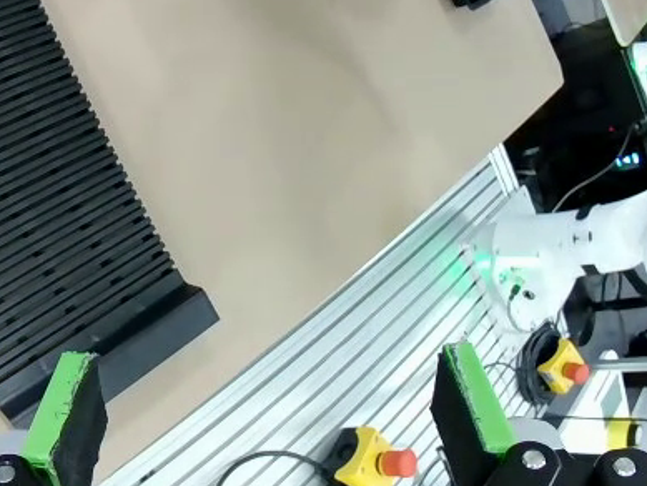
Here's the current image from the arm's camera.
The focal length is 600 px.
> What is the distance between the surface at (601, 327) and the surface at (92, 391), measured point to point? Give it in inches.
Straight line: 127 in.
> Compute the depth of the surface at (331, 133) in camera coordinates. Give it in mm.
About 634 mm.
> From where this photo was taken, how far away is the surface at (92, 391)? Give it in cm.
The camera is 13 cm from the surface at (92, 391).
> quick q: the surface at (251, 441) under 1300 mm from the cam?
Yep.
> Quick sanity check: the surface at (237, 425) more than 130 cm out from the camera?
Nope.
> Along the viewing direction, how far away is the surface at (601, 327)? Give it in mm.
The depth is 2936 mm.
